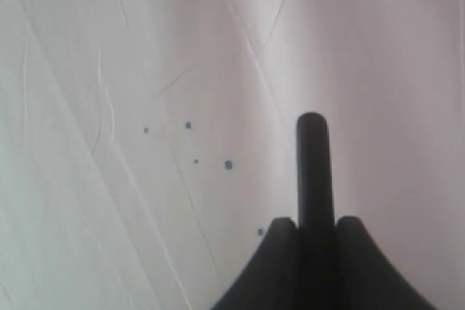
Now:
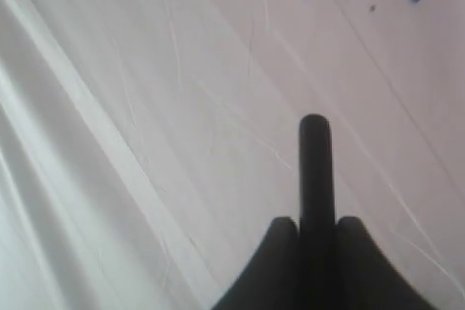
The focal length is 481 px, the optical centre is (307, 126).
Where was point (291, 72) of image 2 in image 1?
[123, 185]
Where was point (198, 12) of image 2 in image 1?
[51, 105]
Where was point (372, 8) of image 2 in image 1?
[195, 161]
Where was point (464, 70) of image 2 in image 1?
[252, 231]
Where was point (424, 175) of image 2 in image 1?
[212, 298]
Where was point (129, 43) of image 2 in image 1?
out of view
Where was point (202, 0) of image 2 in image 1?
[57, 97]
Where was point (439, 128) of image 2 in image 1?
[228, 266]
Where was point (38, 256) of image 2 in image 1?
out of view
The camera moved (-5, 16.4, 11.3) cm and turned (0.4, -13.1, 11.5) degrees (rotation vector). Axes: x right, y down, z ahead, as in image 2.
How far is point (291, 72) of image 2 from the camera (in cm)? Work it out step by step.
Match in image 1: (123, 185)
Lens distortion: small
Corrected for the turn = (123, 185) rotated by (-0.4, 13.1, -11.5) degrees = (255, 208)
Parallax in y = 208 - 72 = 136 px
Pixels from centre = 208 - 126 = 82 px
Depth = (focal length * move down - pixels from centre * move ahead) / parallax = (481 * 16.4 - 82 * 11.3) / 136 = (7888.4 - 926.6) / 136 = 6961.8 / 136 = 51.2 cm
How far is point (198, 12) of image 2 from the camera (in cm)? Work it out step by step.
Match in image 1: (51, 105)
Lens distortion: small
Corrected for the turn = (51, 105) rotated by (-0.4, 13.1, -11.5) degrees = (179, 147)
Parallax in y = 147 - 12 = 135 px
Pixels from centre = 147 - 126 = 21 px
Depth = (focal length * move down - pixels from centre * move ahead) / parallax = (481 * 16.4 - 21 * 11.3) / 135 = (7888.4 - 237.3) / 135 = 7651.1 / 135 = 56.7 cm
